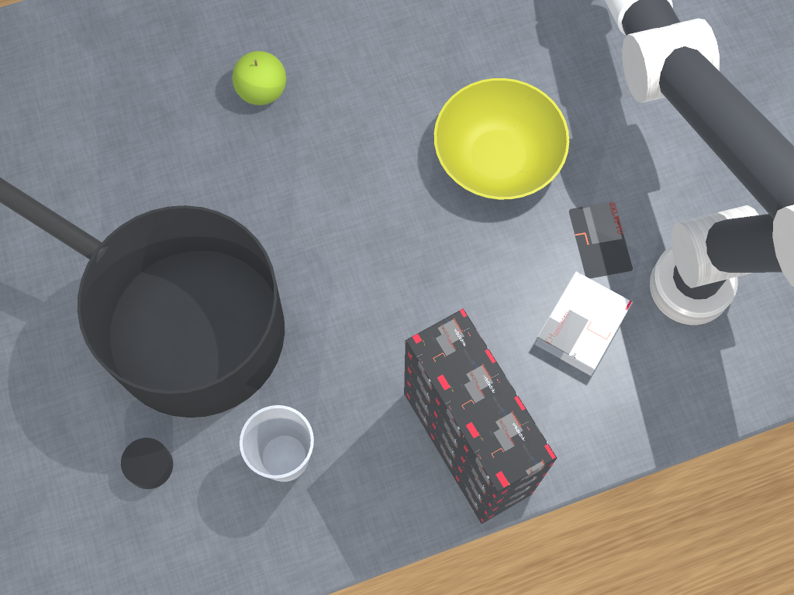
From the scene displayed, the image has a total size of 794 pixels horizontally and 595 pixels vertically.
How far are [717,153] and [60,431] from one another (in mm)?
726

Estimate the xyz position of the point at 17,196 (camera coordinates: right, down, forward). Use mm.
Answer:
(-386, -103, 1147)

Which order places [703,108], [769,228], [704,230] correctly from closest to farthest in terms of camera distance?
[769,228] → [703,108] → [704,230]

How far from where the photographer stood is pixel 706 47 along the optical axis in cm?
109.3

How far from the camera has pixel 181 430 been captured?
3.946 feet

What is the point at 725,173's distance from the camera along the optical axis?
1302 mm

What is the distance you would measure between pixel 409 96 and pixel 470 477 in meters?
0.486

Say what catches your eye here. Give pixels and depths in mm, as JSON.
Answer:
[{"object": "bowl", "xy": [501, 139], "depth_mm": 1312}, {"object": "cup", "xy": [277, 442], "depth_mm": 1194}]

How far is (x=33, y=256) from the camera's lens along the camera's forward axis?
1268 mm

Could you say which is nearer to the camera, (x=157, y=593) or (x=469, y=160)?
(x=157, y=593)

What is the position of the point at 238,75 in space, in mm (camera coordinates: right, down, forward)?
(-181, -254, 1288)

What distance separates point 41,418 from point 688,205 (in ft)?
2.480

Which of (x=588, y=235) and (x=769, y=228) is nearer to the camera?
(x=769, y=228)

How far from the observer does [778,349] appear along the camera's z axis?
4.042 feet

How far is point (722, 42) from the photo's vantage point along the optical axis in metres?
1.359

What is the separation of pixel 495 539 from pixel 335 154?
3.330 ft

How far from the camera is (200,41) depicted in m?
1.360

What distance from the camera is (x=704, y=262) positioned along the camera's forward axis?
110.5cm
